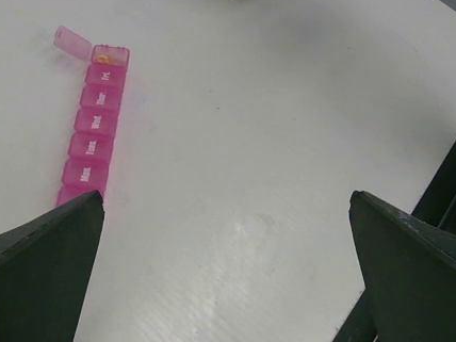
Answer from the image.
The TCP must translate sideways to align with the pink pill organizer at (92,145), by 13cm to the left.
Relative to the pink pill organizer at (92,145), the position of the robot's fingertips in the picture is lower.
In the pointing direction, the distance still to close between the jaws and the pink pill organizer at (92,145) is 17cm.
